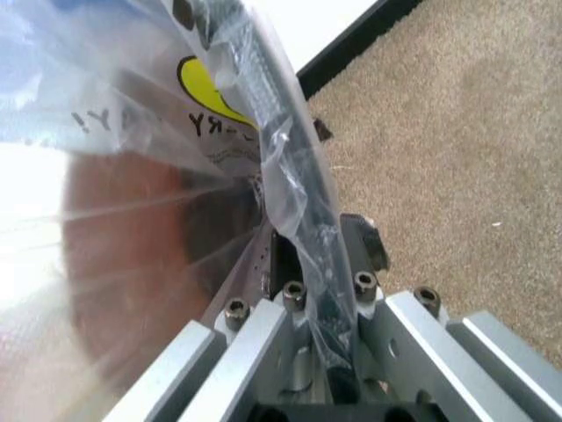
Determine the additional camera distance of the point at column 334, row 34 over the point at column 480, row 168.
~4.1 inches.

delta depth the point at column 558, row 170 vs the point at column 269, row 340?
~9.1 inches.

what depth is the point at column 504, row 175 at
~13.1 inches.

What depth does the camera see the point at column 392, row 196 at?
~15.9 inches.

What's the distance from my viewpoint to the point at column 554, row 68?
~13.2 inches.

Give an estimate of the distance between the point at column 392, row 196 and the point at column 480, row 168.
~4.2 inches.

